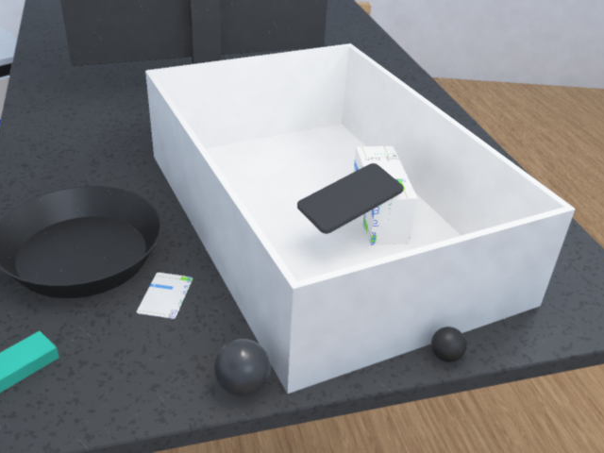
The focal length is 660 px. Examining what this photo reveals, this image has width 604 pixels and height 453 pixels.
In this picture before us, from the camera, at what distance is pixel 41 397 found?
2.534 ft

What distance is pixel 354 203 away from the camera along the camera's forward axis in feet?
3.163

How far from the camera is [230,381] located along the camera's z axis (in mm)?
751

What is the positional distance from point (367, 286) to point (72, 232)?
51.5 centimetres

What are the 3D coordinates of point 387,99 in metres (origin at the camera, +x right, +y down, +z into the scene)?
(0.154, -0.228, 1.178)

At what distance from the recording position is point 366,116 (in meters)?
1.259

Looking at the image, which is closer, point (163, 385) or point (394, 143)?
point (163, 385)

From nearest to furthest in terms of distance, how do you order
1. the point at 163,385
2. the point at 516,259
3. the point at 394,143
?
the point at 163,385 < the point at 516,259 < the point at 394,143

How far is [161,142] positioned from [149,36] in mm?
264

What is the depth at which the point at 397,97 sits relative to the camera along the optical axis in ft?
3.760

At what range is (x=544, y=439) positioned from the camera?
1.852 metres

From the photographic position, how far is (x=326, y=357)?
2.580 ft

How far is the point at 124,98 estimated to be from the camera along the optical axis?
4.631ft

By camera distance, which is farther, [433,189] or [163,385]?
[433,189]

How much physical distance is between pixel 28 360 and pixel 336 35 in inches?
50.23

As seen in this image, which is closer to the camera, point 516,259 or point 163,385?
point 163,385

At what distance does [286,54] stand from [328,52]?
8.9 centimetres

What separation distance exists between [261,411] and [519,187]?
1.531 ft

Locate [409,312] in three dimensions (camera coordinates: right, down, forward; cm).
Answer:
(13.2, 10.7, 81.0)

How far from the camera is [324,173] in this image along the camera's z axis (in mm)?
1201

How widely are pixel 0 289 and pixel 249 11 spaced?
0.714 metres

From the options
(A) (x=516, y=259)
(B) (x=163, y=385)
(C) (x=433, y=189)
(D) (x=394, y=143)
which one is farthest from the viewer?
(D) (x=394, y=143)

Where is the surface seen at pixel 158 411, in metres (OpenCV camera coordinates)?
(-0.167, 0.215, 0.764)
